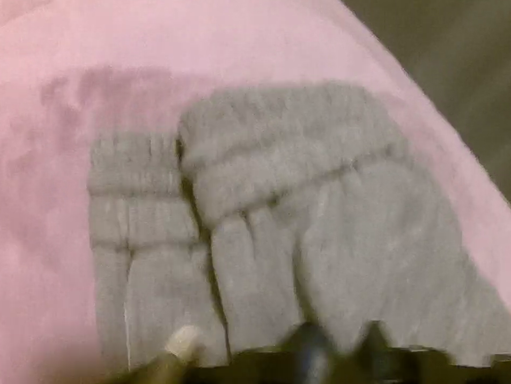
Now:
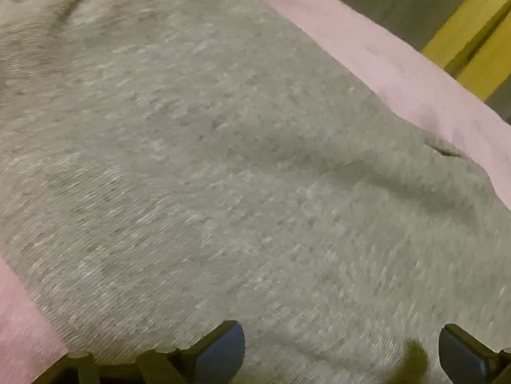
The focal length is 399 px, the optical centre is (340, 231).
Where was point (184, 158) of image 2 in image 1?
out of view
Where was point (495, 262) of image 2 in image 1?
out of view
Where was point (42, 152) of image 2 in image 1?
out of view
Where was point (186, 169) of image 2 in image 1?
out of view
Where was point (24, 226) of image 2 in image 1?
out of view
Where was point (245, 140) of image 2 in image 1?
out of view
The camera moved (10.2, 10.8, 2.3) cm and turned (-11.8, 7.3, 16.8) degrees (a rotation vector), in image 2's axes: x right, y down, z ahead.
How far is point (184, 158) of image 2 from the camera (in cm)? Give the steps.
In image 1: out of view, so can't triangulate
Estimated depth: about 16.2 cm
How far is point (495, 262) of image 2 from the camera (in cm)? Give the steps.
In image 1: out of view, so can't triangulate
Estimated depth: about 23.5 cm
